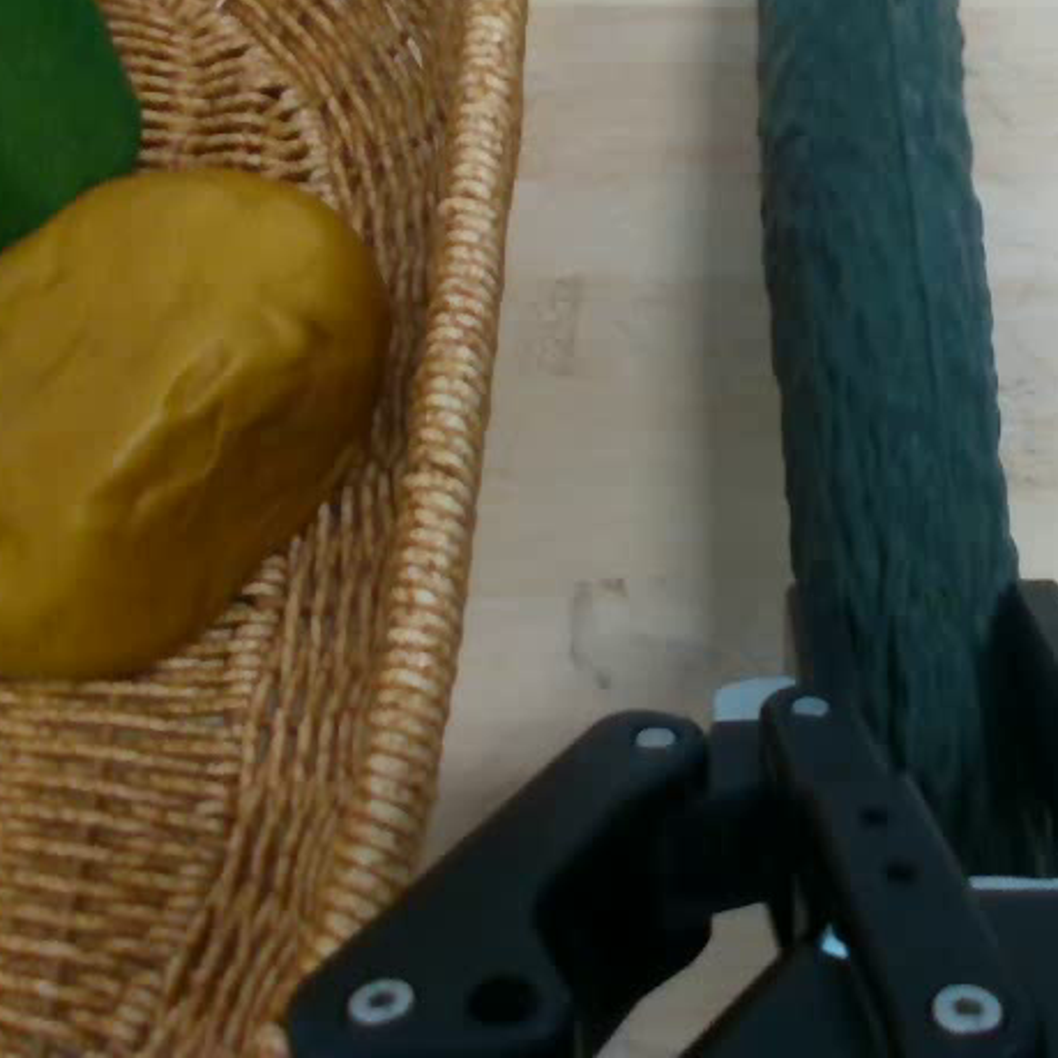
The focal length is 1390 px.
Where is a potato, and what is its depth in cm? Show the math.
Location: (178, 344)
Endpoints: (177, 174), (177, 646)
Apparent size = 646 − 174 = 472 px
True size ≈ 7.9 cm
Distance = focal length × true size ÷ apparent size = 1390 × 7.9 ÷ 472 = 23.3 cm
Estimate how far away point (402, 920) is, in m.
0.113
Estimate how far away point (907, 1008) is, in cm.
9.4
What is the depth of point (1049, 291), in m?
0.292
